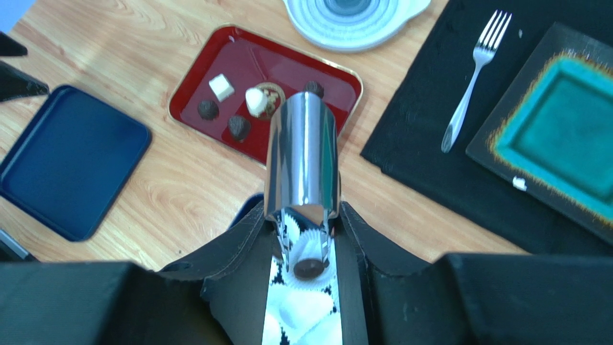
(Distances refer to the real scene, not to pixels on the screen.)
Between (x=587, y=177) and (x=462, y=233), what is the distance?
0.154 meters

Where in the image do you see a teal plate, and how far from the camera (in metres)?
[561,136], 0.367 metres

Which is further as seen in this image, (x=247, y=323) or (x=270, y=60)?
(x=270, y=60)

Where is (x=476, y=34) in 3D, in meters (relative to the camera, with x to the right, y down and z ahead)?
(0.235, -0.184, 0.413)

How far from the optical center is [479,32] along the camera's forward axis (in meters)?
0.413

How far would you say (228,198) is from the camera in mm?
411

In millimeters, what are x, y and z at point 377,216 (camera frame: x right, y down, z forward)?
(93, 57, 385)

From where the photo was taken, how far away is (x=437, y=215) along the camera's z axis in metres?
0.377

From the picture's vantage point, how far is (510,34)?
16.10 inches

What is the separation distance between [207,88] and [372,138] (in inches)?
9.72

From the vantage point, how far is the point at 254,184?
16.20 inches

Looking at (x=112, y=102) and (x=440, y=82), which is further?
(x=112, y=102)

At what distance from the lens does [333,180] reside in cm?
12.2

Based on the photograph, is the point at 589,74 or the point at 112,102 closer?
the point at 589,74

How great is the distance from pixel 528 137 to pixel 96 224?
1.864 feet

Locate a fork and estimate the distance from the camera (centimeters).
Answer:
(471, 79), 40.0 centimeters

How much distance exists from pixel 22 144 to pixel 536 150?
711mm

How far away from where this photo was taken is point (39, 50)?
1.645 ft

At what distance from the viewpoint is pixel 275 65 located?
1.455 feet
